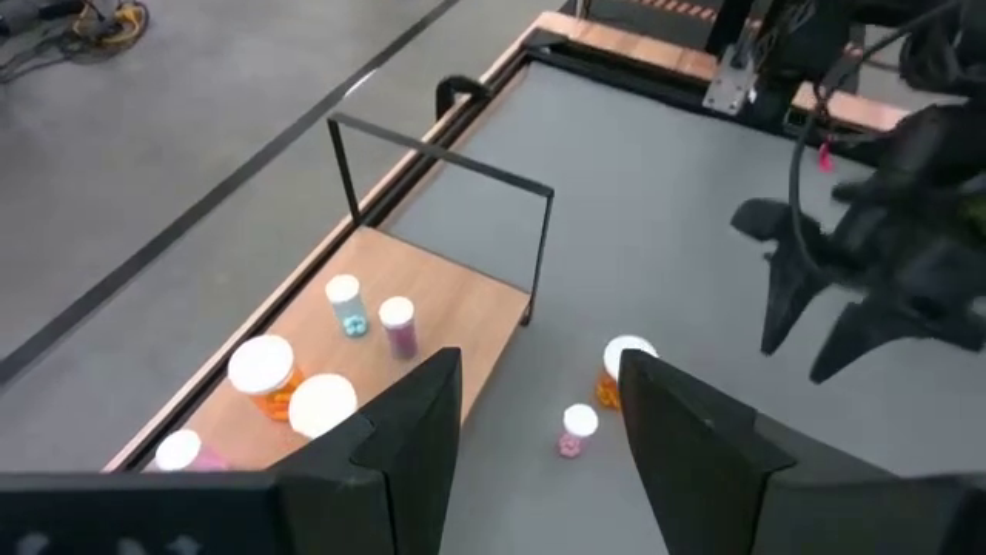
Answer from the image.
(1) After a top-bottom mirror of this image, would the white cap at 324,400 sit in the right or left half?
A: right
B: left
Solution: B
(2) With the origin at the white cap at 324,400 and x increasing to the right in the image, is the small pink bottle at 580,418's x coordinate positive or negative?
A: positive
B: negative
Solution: A
